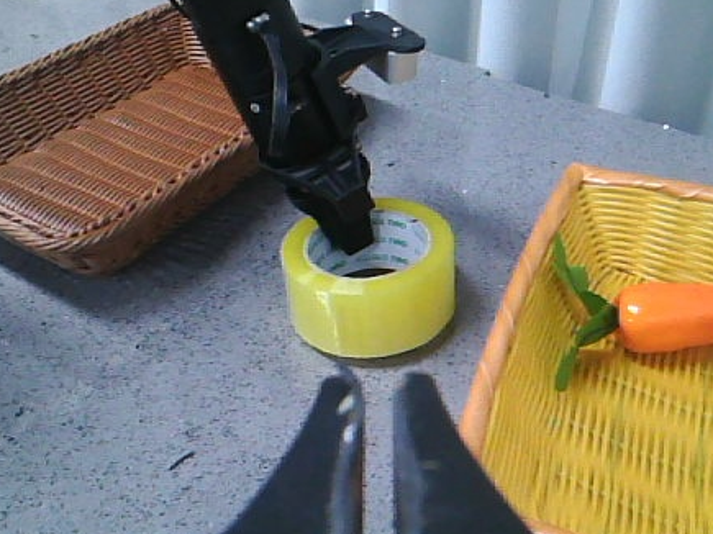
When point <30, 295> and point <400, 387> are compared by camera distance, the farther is point <30, 295>.
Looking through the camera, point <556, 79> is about 0.80 metres away.
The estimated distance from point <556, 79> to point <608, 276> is 0.33 metres.
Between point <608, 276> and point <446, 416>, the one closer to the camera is point <446, 416>.
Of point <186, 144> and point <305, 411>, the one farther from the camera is point <186, 144>.
